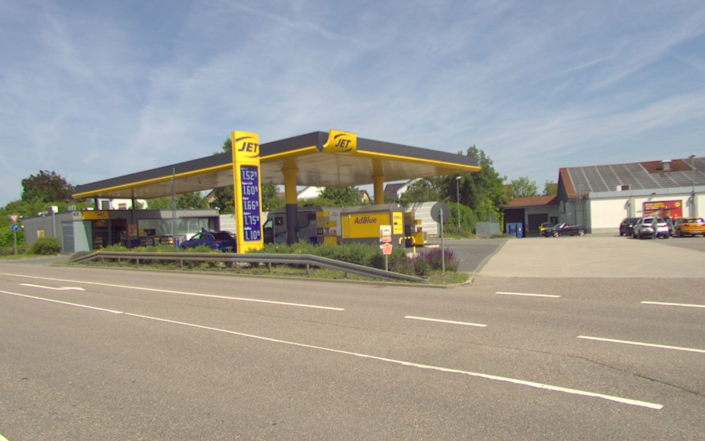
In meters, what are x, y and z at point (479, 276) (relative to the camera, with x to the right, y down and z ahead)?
(3.97, 1.71, 15.91)

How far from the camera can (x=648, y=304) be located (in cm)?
950

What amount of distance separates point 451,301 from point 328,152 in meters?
14.6

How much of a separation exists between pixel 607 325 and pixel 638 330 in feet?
1.51

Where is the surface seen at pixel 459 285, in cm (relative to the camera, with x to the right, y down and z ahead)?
(282, 167, 1341)

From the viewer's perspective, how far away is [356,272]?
15622 mm

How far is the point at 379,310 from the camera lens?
32.0 feet

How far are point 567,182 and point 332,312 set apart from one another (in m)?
63.4

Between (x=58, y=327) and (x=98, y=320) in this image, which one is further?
(x=98, y=320)

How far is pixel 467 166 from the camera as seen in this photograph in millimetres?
34544

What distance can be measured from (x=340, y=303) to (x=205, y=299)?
11.8 feet

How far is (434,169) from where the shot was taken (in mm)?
33536

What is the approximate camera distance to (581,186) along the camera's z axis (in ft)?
194

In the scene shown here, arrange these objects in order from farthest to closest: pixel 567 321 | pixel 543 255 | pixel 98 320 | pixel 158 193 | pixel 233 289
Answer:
pixel 158 193, pixel 543 255, pixel 233 289, pixel 98 320, pixel 567 321

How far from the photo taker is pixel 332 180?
37035 millimetres

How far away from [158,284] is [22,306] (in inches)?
217

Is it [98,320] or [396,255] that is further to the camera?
[396,255]

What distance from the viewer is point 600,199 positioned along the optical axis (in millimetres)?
54439

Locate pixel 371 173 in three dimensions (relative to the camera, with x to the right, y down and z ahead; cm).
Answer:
(125, -303, 3392)

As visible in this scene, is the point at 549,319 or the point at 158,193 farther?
the point at 158,193

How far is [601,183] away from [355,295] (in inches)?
2369

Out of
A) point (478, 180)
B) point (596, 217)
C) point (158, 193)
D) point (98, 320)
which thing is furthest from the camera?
point (478, 180)

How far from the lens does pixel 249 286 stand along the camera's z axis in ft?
50.7
